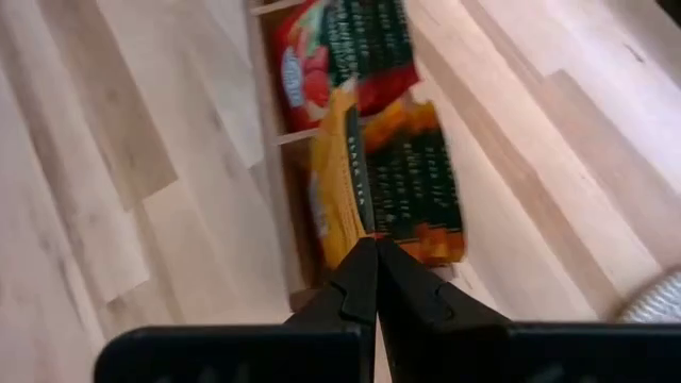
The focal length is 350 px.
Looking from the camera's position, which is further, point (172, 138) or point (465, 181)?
point (172, 138)

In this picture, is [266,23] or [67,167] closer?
[266,23]

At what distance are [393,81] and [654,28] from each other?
181 millimetres

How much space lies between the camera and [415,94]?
22.1 centimetres

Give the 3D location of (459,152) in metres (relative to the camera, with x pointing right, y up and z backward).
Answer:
(0.069, 0.024, -0.212)

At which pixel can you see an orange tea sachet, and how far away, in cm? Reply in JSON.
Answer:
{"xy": [396, 184], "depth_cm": 14.4}

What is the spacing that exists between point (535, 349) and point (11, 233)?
1.062ft

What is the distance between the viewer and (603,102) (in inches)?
8.12

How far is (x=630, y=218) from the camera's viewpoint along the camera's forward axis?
194 millimetres

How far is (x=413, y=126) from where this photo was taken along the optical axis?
14.8cm

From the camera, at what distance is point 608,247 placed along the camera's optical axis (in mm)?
193

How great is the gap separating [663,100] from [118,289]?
35.5 centimetres

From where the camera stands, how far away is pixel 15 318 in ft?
0.743

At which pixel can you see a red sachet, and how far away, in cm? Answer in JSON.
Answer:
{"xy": [320, 64], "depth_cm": 17.4}

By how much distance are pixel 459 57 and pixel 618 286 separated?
16.2 cm

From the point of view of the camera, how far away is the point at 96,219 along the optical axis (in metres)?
0.232

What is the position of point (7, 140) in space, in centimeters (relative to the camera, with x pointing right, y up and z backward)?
(-24.8, 3.7, -25.1)

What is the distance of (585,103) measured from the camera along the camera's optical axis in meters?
0.208

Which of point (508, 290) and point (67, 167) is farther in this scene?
point (67, 167)
